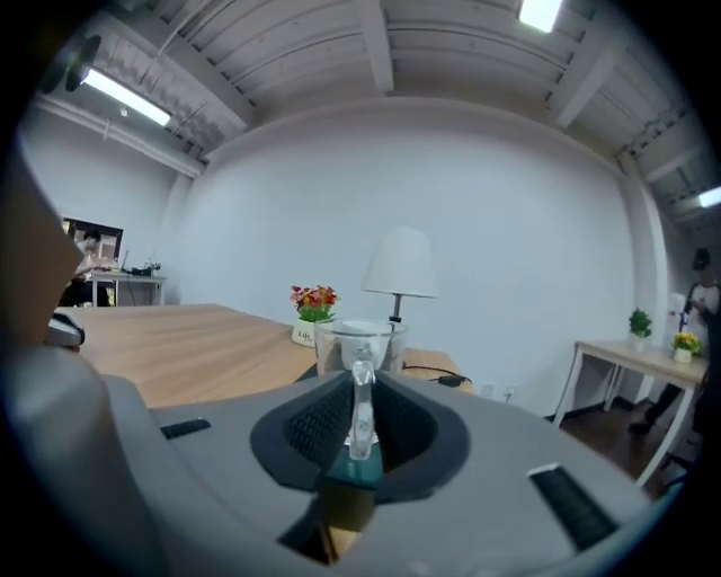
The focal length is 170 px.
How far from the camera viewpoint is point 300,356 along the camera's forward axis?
414 millimetres

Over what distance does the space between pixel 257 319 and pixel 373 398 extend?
746mm

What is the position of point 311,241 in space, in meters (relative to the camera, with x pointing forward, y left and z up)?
(1.120, 0.341, 0.315)

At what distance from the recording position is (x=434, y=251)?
3.118 feet

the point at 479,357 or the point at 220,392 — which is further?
the point at 479,357

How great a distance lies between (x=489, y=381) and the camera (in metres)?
0.85

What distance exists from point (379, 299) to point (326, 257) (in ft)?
1.44

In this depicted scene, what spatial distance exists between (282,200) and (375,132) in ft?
2.97

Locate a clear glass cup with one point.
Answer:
[341,345]

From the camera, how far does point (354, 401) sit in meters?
0.10

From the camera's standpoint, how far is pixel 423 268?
38.8 cm

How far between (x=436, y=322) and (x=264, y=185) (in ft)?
5.66

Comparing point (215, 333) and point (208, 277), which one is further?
point (208, 277)

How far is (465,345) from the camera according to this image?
0.89m

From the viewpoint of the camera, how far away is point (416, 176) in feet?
3.21

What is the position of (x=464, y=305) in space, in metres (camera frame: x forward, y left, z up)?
(0.904, -0.606, -0.107)

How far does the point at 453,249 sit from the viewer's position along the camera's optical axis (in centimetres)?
92.4

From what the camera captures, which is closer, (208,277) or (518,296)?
(518,296)
